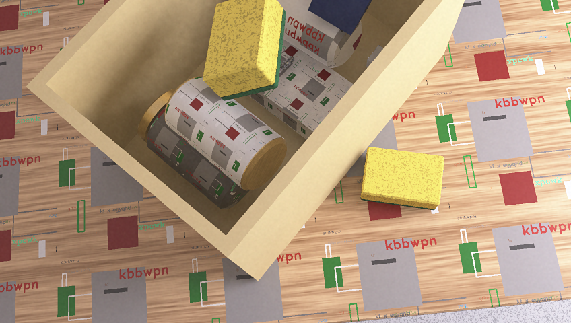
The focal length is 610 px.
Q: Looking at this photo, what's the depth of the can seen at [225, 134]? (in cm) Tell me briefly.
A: 59.5 cm or so.
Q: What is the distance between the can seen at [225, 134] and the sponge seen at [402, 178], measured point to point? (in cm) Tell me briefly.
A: About 23.7 cm apart.
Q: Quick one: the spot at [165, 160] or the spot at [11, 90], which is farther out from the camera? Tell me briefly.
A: The spot at [11, 90].
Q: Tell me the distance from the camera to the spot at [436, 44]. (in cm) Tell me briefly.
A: 70.4 cm, roughly.
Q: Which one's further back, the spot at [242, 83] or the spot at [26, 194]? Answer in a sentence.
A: It's the spot at [26, 194].
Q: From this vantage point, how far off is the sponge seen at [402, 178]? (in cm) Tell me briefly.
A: Looks like 71.7 cm.
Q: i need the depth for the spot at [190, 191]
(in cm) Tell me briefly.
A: Roughly 76.6 cm.
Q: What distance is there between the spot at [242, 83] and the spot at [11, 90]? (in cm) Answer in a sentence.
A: My estimate is 41.5 cm.
